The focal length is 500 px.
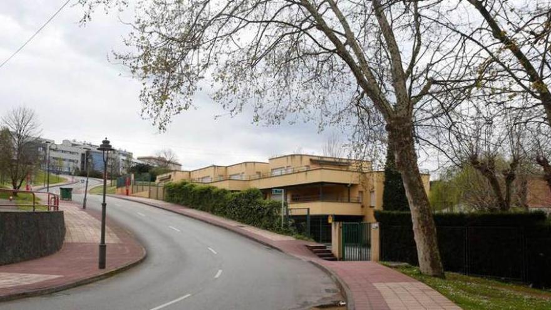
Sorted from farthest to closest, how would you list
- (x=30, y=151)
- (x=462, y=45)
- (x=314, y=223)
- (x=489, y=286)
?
(x=30, y=151) → (x=314, y=223) → (x=489, y=286) → (x=462, y=45)

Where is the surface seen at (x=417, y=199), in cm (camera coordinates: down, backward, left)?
(140, -1580, -446)

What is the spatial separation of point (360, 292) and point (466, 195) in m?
21.5

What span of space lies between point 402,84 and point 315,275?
7.24 metres

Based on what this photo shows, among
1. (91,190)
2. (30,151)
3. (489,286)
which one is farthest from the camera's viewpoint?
(91,190)

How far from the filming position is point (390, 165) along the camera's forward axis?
19.9m

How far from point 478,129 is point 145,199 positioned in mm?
45127

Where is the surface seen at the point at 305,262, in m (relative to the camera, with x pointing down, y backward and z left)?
(4.71, -21.97, -1.33)

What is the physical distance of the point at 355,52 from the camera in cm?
1606

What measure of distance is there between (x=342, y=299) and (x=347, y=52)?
301 inches

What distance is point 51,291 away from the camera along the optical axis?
487 inches

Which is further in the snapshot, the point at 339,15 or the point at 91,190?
the point at 91,190

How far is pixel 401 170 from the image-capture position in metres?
16.0

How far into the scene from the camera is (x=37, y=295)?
11852 mm

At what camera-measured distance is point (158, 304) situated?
1077 cm

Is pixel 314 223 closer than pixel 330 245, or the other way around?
pixel 330 245

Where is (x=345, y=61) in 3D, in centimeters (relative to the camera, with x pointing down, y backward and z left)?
(-297, -1586, -222)

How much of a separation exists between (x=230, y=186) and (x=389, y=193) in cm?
2434

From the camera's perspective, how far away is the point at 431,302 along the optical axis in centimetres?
1045

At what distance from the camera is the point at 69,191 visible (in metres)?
46.8

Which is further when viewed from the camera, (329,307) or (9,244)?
(9,244)

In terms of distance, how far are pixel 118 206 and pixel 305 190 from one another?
1859 cm

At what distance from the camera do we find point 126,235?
27906 millimetres
